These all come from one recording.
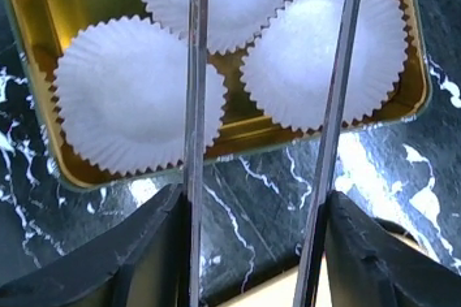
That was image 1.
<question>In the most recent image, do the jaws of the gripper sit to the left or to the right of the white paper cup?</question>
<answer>right</answer>
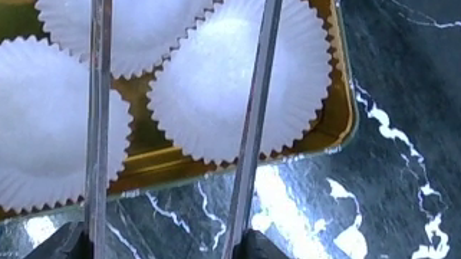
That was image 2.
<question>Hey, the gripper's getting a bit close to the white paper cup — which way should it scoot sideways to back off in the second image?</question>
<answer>right</answer>
